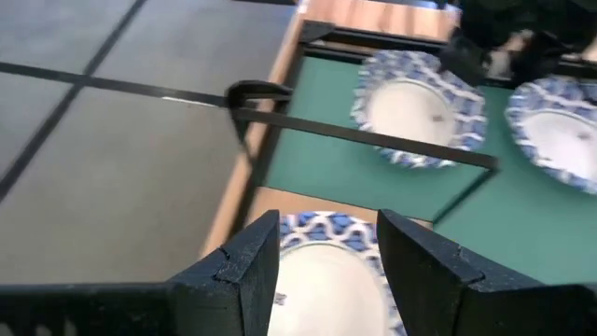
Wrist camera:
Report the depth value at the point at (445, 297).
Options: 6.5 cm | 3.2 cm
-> 6.5 cm
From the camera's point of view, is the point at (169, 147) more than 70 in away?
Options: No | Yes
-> No
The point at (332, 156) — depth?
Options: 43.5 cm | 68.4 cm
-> 43.5 cm
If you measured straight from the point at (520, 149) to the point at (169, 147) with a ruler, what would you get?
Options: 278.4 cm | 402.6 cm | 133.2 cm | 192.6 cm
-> 133.2 cm
